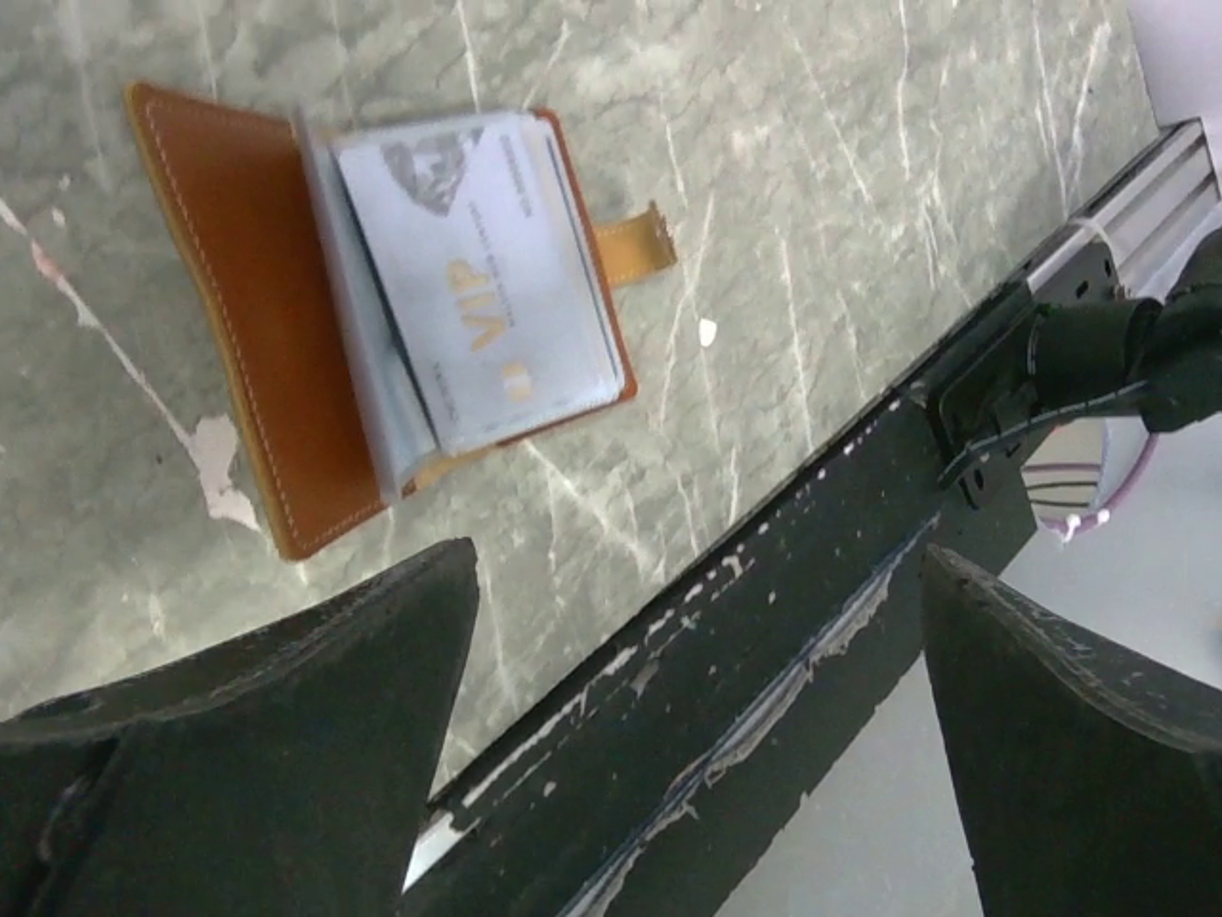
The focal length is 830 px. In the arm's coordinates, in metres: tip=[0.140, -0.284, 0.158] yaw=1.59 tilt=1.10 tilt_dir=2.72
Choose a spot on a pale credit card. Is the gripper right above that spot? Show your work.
Pale credit card: pixel (464, 211)
Where the gripper would land: (420, 533)
Offset right in the picture ≈ 0.001 m
Offset up in the picture ≈ 0.097 m
Picture right, in the arm's axes = (cos(yaw), sin(yaw)) = (cos(1.59), sin(1.59)) = (-0.019, 1.000)
Picture up, in the arm's axes = (-sin(yaw), cos(yaw)) = (-1.000, -0.019)
Move = offset right · picture right + offset up · picture up = 0.001 · (-0.019, 1.000) + 0.097 · (-1.000, -0.019) = (-0.097, -0.001) m
Goal = tip + move = (0.140, -0.284) + (-0.097, -0.001) = (0.043, -0.285) m
Length of the move = √((-0.097)² + (-0.001)²) = 0.097 m
Lined up (within 0.02 m)? 0.097 ≥ 0.02, so no
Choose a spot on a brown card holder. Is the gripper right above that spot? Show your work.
Brown card holder: pixel (222, 157)
Where the gripper would land: (420, 533)
Offset right in the picture ≈ -0.065 m
Offset up in the picture ≈ 0.086 m
Picture right, in the arm's axes = (cos(yaw), sin(yaw)) = (cos(1.59), sin(1.59)) = (-0.019, 1.000)
Picture up, in the arm's axes = (-sin(yaw), cos(yaw)) = (-1.000, -0.019)
Move = offset right · picture right + offset up · picture up = -0.065 · (-0.019, 1.000) + 0.086 · (-1.000, -0.019) = (-0.085, -0.067) m
Goal = tip + move = (0.140, -0.284) + (-0.085, -0.067) = (0.055, -0.351) m
Length of the move = √((-0.085)² + (-0.067)²) = 0.108 m
Lined up (within 0.02 m)? 0.108 ≥ 0.02, so no
